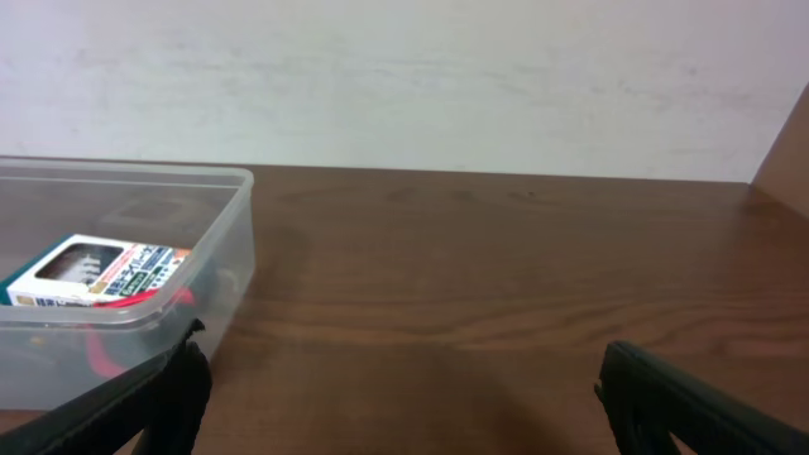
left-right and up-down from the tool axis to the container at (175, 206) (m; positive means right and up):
(-0.207, -0.067)
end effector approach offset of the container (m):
0.271
